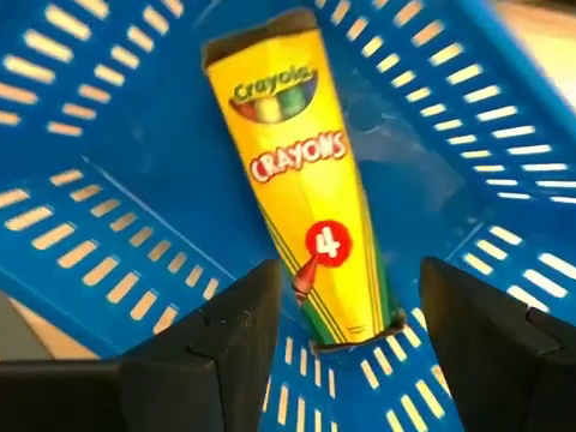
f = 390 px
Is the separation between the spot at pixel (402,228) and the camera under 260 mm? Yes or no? Yes
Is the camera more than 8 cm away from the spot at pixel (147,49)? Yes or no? Yes
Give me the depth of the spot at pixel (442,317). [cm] The spot at pixel (442,317) sits about 9.1 cm away.
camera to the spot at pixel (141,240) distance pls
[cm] Roughly 13.1 cm from the viewpoint.
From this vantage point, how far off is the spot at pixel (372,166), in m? Roughly 0.140 m from the viewpoint.
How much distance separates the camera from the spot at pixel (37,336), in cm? Its depth is about 15.2 cm.
